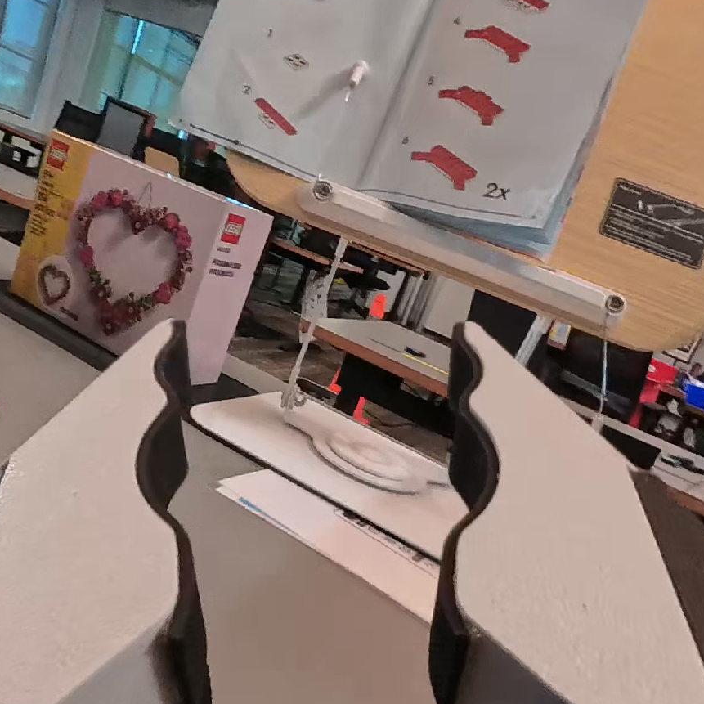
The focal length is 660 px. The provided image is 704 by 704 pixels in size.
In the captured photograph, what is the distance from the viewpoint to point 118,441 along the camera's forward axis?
0.096 metres

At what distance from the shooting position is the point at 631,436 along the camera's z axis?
61.35 inches

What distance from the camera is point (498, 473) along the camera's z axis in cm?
9.3

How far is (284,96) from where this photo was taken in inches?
16.67

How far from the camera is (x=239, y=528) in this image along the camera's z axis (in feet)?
1.039

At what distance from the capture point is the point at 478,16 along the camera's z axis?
41.7cm

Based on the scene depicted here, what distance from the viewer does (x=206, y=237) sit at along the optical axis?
459 millimetres

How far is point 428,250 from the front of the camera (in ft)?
1.336

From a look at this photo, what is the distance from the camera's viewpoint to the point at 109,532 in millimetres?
80
